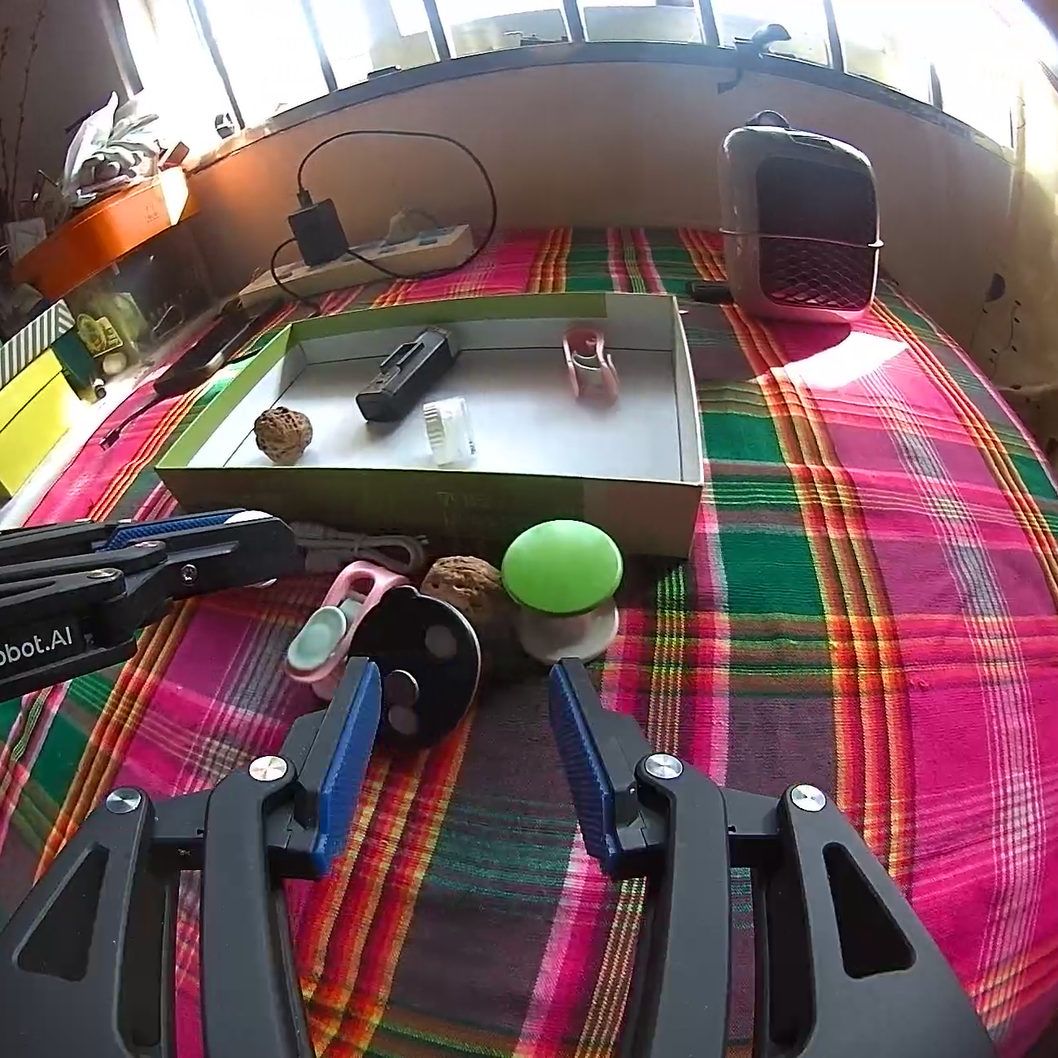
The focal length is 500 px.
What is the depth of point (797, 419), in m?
0.194
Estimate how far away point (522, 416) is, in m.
0.231
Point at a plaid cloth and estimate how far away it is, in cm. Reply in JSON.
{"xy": [880, 622], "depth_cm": 12.5}
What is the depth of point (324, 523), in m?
0.205
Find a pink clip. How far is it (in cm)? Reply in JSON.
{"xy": [592, 373], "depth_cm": 22.3}
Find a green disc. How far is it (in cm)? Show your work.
Position in the image: (560, 567)
Edge pixels: (502, 567), (622, 567)
Size in the image = 622 - 502 = 120 px
Physical size: about 3.3 cm
Depth = focal length * physical size / size in the image = 500 * 3.3 / 120 = 13.8 cm
